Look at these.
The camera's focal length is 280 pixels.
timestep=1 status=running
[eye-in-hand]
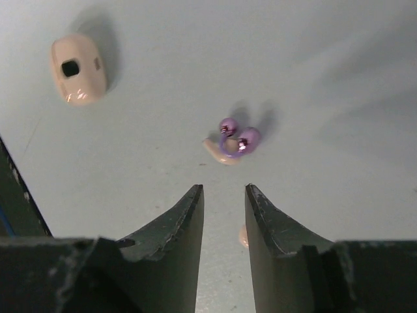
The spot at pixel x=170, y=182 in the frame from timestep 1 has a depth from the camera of 0.23 metres.
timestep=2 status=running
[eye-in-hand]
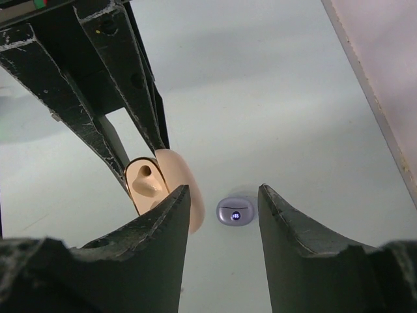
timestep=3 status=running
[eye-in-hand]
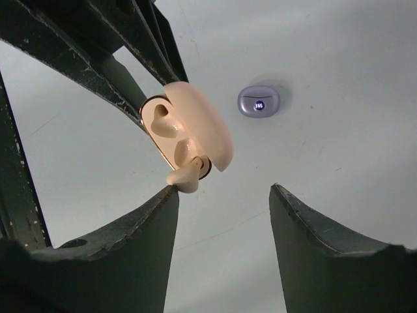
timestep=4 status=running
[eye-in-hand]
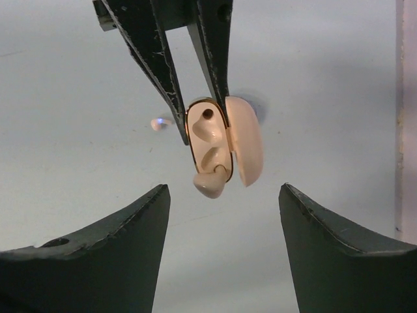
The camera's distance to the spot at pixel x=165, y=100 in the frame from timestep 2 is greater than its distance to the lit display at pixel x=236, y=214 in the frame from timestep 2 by 0.09 metres.
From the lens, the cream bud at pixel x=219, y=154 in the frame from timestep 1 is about 0.20 metres away.
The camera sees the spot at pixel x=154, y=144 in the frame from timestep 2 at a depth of 0.18 metres.
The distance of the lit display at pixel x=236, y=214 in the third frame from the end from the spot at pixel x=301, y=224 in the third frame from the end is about 0.38 metres.
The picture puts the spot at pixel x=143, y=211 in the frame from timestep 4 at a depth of 0.10 metres.
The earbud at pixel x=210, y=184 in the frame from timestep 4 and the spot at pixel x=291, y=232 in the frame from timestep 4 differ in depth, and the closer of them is the spot at pixel x=291, y=232 in the frame from timestep 4.
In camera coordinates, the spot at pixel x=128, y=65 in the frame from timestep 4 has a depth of 0.42 metres.
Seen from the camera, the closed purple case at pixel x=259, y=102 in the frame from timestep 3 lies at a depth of 0.41 metres.
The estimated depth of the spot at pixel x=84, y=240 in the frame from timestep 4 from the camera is 0.08 metres.
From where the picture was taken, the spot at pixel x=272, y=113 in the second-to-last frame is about 0.42 metres away.
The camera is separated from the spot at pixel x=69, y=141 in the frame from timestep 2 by 0.52 metres.
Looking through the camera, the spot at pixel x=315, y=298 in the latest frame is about 0.09 metres away.
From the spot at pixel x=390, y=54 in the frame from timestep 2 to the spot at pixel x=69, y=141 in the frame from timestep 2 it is 0.61 metres.
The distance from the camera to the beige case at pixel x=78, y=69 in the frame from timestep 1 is 0.22 metres.
